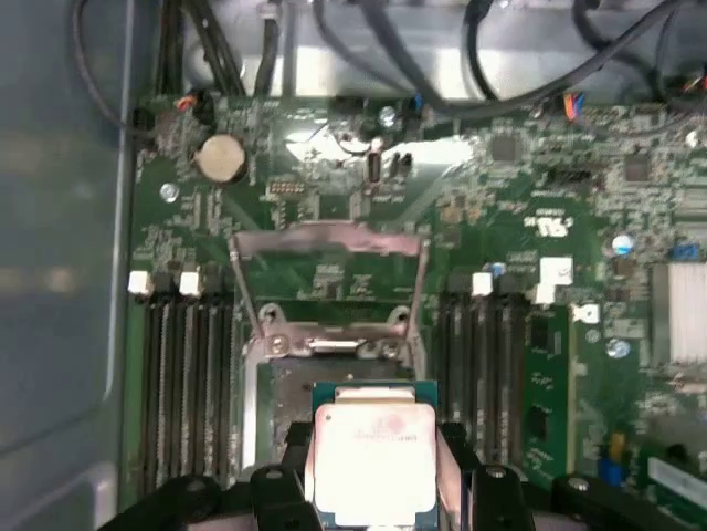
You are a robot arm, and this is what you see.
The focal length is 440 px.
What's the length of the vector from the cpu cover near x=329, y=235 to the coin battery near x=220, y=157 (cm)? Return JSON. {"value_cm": 5.7}
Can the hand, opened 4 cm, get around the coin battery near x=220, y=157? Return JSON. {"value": true}
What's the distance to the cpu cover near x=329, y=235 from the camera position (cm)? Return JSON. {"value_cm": 18.8}
